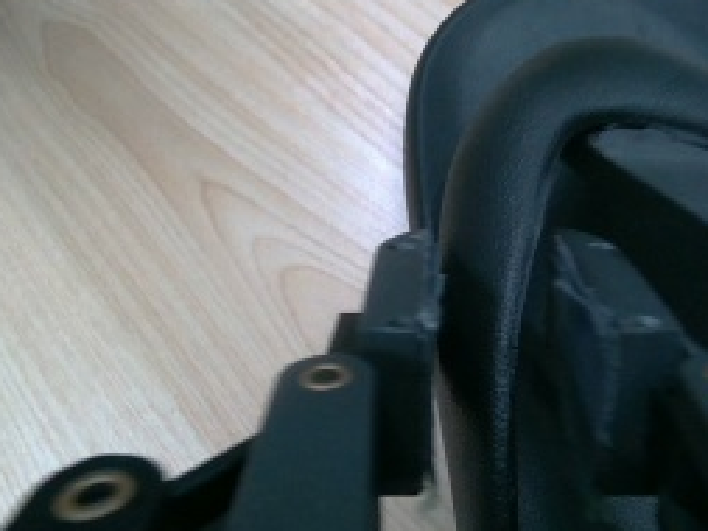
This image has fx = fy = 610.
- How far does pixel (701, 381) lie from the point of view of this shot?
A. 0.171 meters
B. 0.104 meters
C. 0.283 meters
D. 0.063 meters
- D. 0.063 meters
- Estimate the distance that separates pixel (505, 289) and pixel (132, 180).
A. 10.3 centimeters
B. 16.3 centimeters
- B. 16.3 centimeters
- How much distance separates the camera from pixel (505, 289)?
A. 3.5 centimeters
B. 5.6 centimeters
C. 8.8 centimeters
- C. 8.8 centimeters
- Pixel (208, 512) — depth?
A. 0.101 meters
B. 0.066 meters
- B. 0.066 meters
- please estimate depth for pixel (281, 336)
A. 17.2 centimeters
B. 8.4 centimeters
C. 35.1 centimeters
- A. 17.2 centimeters
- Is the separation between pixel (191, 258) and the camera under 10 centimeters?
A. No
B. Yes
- A. No
